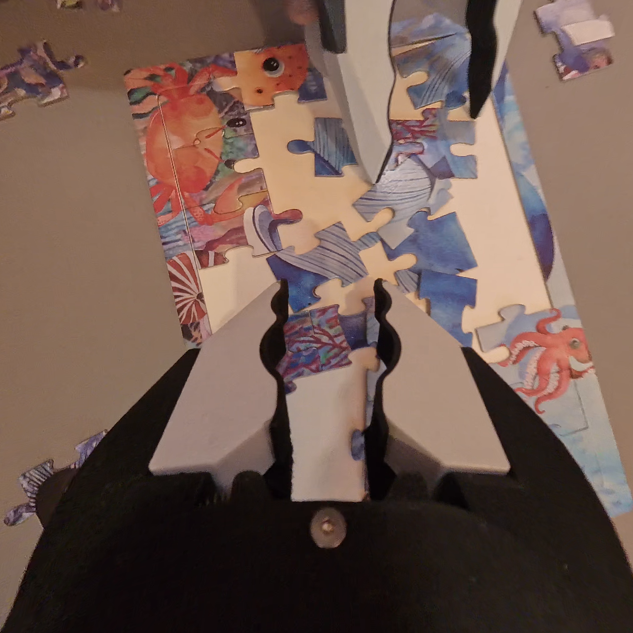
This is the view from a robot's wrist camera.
Q1. How far is pixel column 229, row 10 from where the picture was taken?
A1. 7.1 inches from the camera.

Q2. Which is the more faraway one, pixel column 281, row 253 or pixel column 211, row 468?
A2. Pixel column 281, row 253 is farther.

Q3. Distance, pixel column 517, row 425 to pixel column 150, row 418?
A3. About 3.3 inches apart.

Q4. Say how far pixel column 229, row 10 is from pixel column 211, row 468.
A4. Estimated: 9.4 inches.

Q5. Identify the one closer to the camera: pixel column 123, row 63 or pixel column 517, row 425.
A5. Going with pixel column 517, row 425.

Q6. Say the depth of pixel column 150, row 418.
A6. I'd estimate 2.9 inches.

Q7. Let me know the depth of pixel column 482, row 477.
A7. About 2.3 inches from the camera.

